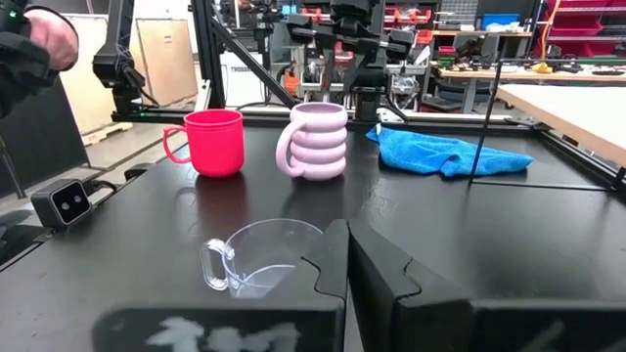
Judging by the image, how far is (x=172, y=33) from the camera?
11.907 ft

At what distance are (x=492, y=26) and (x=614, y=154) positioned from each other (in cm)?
409.4

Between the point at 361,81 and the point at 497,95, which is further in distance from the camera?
the point at 361,81

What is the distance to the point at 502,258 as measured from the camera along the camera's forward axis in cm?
32.6

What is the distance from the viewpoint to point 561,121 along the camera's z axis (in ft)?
0.910

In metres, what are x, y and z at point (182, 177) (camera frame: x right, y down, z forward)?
(-0.212, 0.002, 0.502)

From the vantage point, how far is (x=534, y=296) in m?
0.278

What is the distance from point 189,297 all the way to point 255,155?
34.2 centimetres

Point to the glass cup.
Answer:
[256,256]

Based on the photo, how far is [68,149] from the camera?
2572 millimetres

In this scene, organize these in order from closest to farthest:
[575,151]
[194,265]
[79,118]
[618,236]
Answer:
[194,265]
[618,236]
[575,151]
[79,118]

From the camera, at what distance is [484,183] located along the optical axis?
19.10 inches

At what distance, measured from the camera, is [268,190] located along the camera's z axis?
18.21 inches

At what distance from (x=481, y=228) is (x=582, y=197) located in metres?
0.202

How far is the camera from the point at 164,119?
2.577ft

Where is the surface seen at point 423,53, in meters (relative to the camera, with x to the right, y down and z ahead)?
(0.748, -0.850, 2.156)

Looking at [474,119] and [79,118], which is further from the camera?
[79,118]

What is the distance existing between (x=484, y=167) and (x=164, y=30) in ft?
13.131
